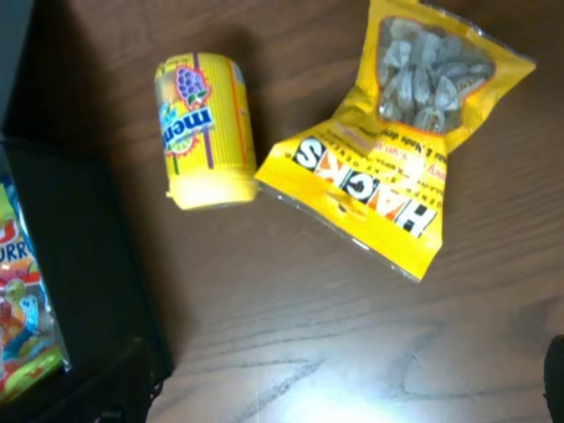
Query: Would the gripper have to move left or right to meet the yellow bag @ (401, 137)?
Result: Right
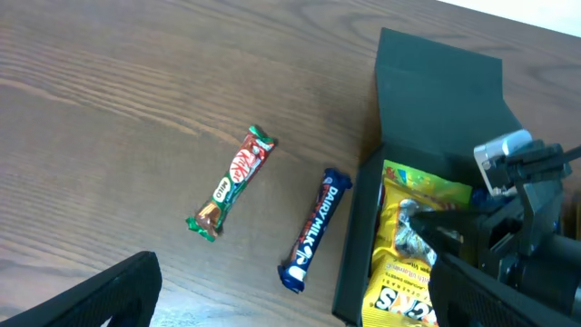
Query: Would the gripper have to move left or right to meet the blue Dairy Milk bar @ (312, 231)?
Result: Right
